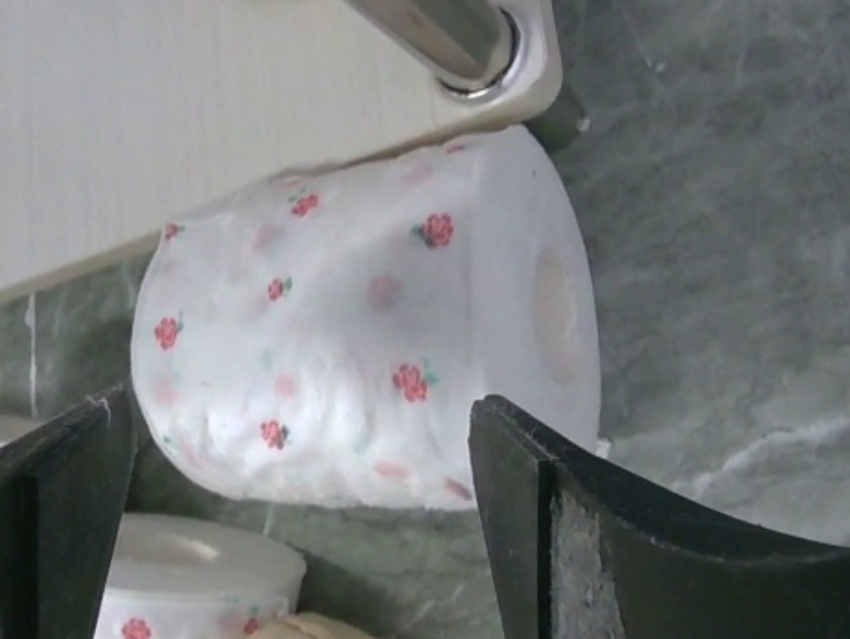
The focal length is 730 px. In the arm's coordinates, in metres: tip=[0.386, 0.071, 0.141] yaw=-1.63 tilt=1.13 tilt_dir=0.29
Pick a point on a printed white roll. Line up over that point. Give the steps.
Printed white roll: at (195, 586)
Where the gripper would land: (397, 403)
Gap right in the image ≈ -0.097 m
Gap up in the image ≈ -0.061 m
Image right, in the arm's axes = (cos(yaw), sin(yaw)) = (cos(-1.63), sin(-1.63)) = (-0.059, -0.998)
Image up, in the arm's axes = (-sin(yaw), cos(yaw)) = (0.998, -0.059)
Move = gap right * image right + gap up * image up = -0.097 * (-0.059, -0.998) + (-0.061) * (0.998, -0.059) = (-0.055, 0.100) m
New position = tip + move = (0.386, 0.071) + (-0.055, 0.100) = (0.331, 0.171) m
Distance to move = sqrt((-0.055)^2 + 0.100^2) = 0.114 m
Lined up to begin with (within 0.02 m)? 0.114 >= 0.02, so no
